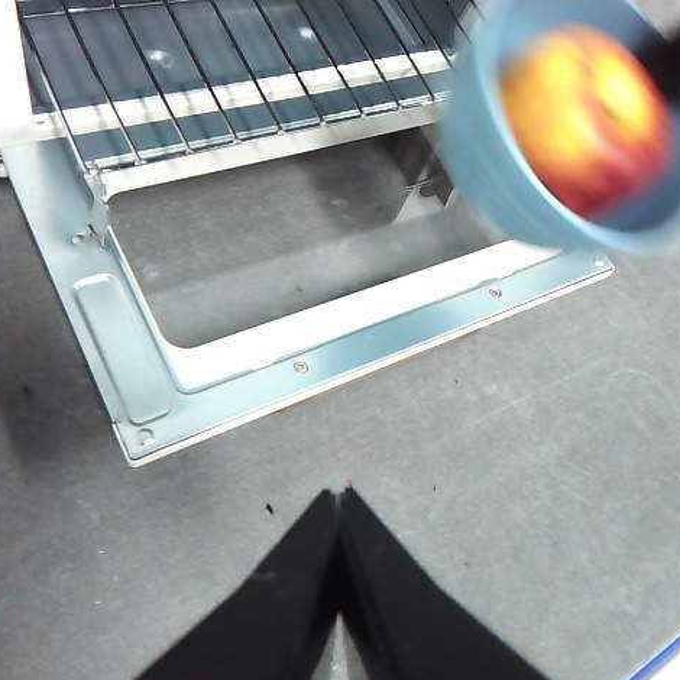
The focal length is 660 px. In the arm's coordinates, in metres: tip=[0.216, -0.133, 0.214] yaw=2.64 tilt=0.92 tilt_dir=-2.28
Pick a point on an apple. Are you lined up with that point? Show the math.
Apple: at (586, 112)
Where the gripper would land, going straight down: (230, 640)
Offset right in the picture ≈ 0.100 m
Offset up in the picture ≈ 0.162 m
Picture right, in the arm's axes = (cos(yaw), sin(yaw)) = (cos(2.64), sin(2.64)) = (-0.877, 0.481)
Picture up, in the arm's axes = (-sin(yaw), cos(yaw)) = (-0.481, -0.877)
Move = offset right * picture right + offset up * picture up = 0.100 * (-0.877, 0.481) + 0.162 * (-0.481, -0.877) = (-0.166, -0.094) m
Goal = tip + move = (0.216, -0.133) + (-0.166, -0.094) = (0.050, -0.227) m
Length of the move = sqrt((-0.166)^2 + (-0.094)^2) = 0.191 m
Lined up (within 0.02 m)? 0.191 >= 0.02, so no
